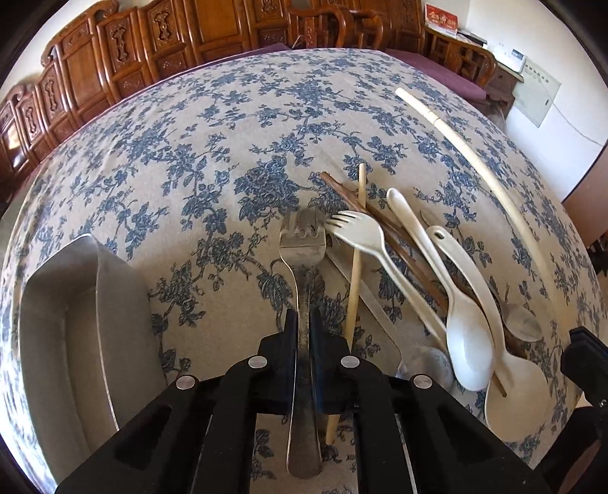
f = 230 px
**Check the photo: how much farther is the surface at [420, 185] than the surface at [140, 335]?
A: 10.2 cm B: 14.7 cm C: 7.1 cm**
C

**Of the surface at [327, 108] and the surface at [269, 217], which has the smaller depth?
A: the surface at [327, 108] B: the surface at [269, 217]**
B

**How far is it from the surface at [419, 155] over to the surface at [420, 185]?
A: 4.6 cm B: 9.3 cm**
A

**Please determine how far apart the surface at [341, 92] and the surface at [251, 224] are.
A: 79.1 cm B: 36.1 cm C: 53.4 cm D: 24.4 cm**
D

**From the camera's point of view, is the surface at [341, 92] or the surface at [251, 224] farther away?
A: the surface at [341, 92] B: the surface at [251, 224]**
A

